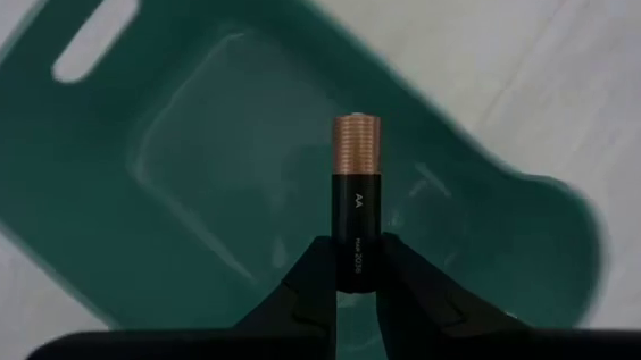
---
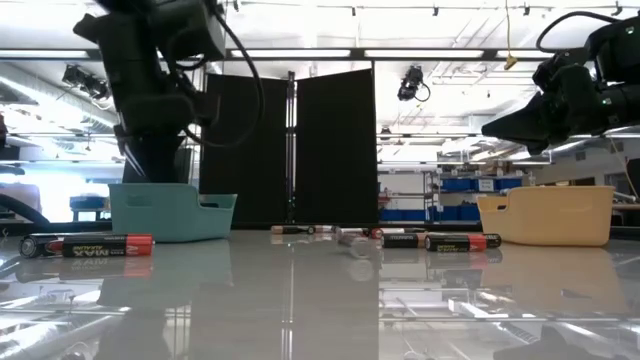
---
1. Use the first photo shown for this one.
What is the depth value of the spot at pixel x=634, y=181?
0.151 m from the camera.
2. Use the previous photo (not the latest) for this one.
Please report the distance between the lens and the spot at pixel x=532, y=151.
I'd estimate 0.151 m.
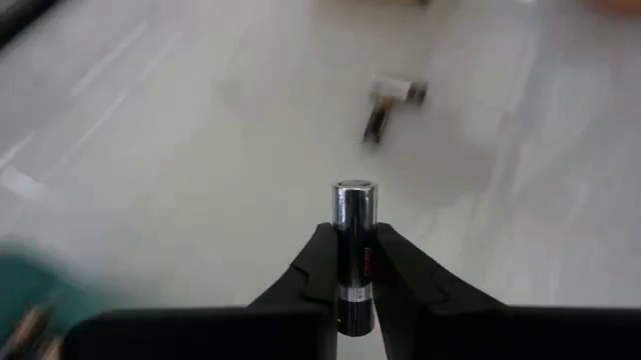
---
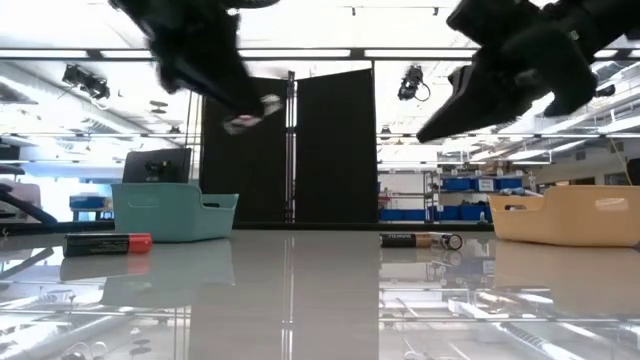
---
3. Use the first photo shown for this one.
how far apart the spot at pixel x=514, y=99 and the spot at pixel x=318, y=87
It's about 0.081 m.
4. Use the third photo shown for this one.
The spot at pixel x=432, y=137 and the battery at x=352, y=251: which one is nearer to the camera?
The battery at x=352, y=251 is the nearer one.
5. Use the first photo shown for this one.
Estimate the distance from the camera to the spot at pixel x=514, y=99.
Roughly 0.151 m from the viewpoint.
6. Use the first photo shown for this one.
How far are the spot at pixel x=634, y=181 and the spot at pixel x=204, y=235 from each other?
Estimated: 0.179 m.
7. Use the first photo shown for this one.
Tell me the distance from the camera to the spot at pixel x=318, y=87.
Close to 0.151 m.
